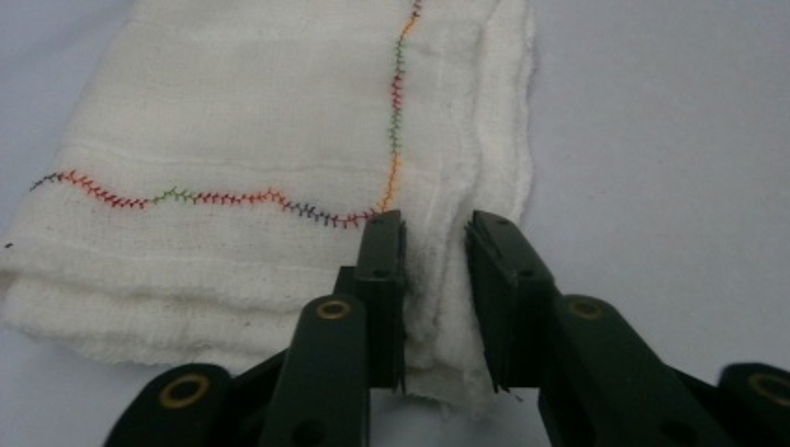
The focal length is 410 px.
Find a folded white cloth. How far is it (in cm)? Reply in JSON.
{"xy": [271, 159], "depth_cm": 9.9}
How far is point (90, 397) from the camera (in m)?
0.106
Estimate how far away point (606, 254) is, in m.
0.116
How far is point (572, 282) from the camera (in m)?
0.113
